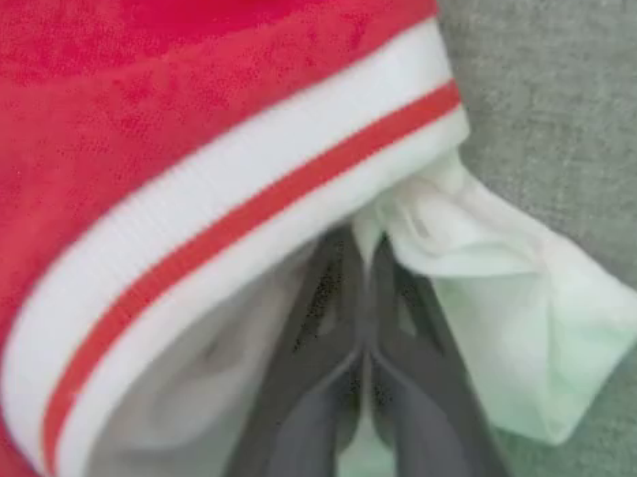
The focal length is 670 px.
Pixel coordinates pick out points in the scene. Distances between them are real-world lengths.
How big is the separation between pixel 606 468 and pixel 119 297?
0.231ft

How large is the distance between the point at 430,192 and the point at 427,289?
13 millimetres

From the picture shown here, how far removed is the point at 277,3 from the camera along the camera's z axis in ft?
0.298

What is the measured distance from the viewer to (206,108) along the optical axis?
88 mm

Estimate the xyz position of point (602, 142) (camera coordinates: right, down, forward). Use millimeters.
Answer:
(41, -14, 94)

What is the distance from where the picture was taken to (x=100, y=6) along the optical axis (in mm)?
96

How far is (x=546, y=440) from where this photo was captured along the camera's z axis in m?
0.097

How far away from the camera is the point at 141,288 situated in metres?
0.080

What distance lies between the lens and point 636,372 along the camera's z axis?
96 millimetres

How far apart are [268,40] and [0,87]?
0.039 metres

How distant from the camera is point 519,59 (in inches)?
3.70

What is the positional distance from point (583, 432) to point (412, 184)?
0.142 feet

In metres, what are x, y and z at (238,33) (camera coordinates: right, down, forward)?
(-0.011, -0.028, 0.090)

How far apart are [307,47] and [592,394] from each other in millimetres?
62

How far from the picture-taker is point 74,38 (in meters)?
0.096

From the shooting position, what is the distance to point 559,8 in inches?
3.67

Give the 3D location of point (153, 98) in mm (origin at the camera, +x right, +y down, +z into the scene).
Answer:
(-22, -18, 88)
